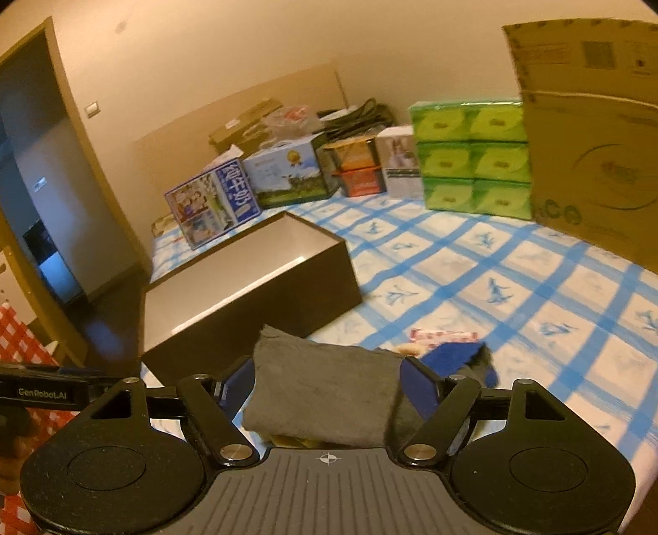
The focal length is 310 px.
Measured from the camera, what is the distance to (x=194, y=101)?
5.042ft

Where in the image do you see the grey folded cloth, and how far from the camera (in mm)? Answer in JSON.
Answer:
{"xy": [325, 391], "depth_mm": 307}

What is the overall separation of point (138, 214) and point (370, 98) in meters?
1.517

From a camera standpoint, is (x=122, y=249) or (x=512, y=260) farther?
(x=122, y=249)

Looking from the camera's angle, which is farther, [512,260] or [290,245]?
[290,245]

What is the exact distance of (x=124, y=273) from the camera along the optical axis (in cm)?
266.9

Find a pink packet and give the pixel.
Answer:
(442, 335)

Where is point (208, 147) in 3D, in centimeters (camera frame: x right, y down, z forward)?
(-69.1, -70.1, 162.8)

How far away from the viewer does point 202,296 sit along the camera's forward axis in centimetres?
63.2

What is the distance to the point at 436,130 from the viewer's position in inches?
24.50

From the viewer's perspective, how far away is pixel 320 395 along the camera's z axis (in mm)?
305

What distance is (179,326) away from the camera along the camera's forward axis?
0.624 m

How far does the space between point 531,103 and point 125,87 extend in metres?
1.942

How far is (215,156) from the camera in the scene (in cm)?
166.0

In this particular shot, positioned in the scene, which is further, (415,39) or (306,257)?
(415,39)

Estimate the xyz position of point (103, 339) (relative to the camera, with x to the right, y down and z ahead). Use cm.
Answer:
(-167.7, 51.2, 184.3)

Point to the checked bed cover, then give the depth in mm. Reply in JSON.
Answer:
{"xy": [560, 290], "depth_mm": 385}

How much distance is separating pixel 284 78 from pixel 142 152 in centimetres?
96.4

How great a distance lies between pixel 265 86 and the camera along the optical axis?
1660mm

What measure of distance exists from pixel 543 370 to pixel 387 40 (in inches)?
62.68
